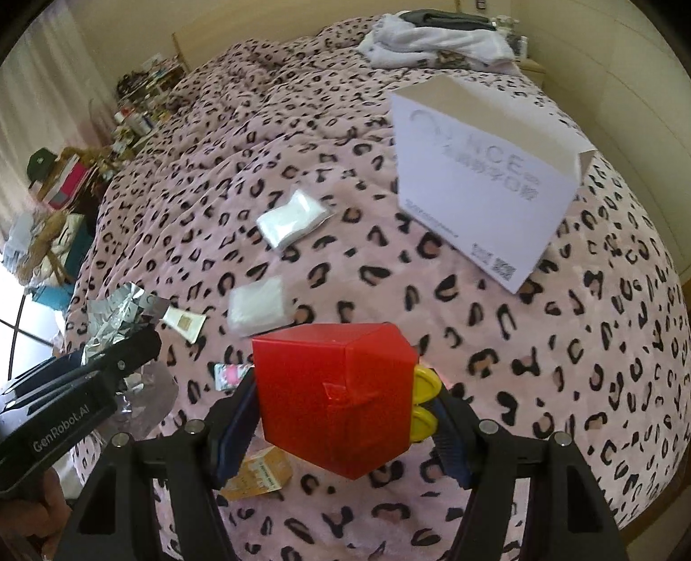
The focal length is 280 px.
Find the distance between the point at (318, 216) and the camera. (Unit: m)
0.391
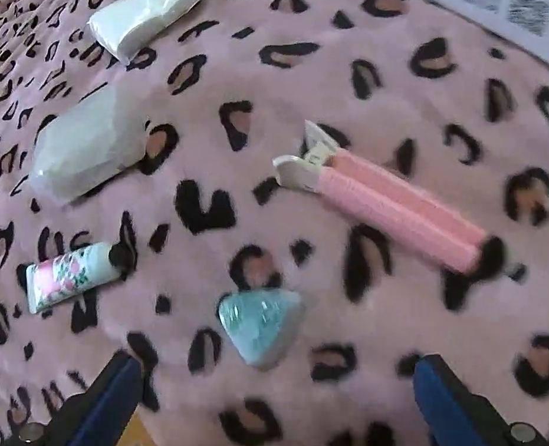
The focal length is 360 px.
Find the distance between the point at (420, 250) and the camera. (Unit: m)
0.161
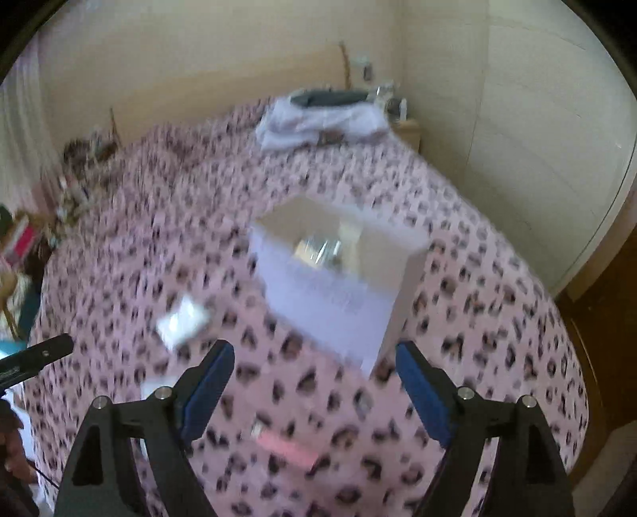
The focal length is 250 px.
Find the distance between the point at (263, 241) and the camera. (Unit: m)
0.276
